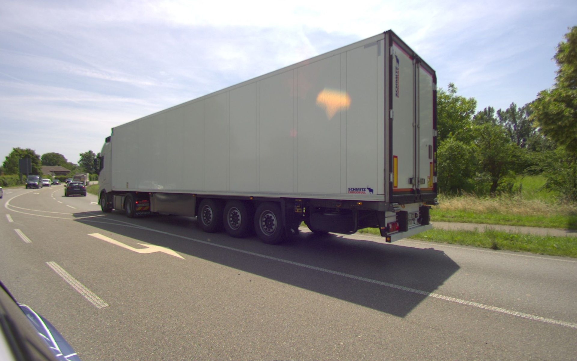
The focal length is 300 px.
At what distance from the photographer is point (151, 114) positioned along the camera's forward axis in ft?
36.5

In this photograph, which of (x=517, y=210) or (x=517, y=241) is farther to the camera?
(x=517, y=210)

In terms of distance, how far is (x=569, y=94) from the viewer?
10.5m

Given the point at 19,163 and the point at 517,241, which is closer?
the point at 517,241

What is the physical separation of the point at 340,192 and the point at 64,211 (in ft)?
52.1

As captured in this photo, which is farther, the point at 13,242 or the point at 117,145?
the point at 117,145

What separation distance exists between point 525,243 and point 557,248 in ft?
1.69

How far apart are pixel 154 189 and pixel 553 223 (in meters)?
13.6

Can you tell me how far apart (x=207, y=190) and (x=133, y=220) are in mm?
4538

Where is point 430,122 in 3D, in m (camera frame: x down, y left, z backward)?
(-0.85, -2.25, -4.60)

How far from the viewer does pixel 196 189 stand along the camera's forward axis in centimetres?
909

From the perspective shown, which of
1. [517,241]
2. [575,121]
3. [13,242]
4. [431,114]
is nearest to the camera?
[431,114]

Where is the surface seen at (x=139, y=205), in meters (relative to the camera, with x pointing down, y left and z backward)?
(1.04, 5.94, -12.30)

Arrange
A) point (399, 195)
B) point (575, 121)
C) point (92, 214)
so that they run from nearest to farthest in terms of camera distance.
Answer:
1. point (399, 195)
2. point (575, 121)
3. point (92, 214)

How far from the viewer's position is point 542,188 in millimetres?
21381

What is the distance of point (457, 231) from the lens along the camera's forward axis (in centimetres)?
881

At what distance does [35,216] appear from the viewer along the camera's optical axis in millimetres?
13320

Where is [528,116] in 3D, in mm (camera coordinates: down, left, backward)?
(-2259, -9107, -11158)

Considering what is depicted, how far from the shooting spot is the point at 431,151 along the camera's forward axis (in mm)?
4635

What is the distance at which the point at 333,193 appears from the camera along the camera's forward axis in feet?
19.1

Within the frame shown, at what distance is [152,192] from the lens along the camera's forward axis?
12367mm

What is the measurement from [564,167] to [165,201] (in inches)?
856

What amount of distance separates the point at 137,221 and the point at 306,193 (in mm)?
7976
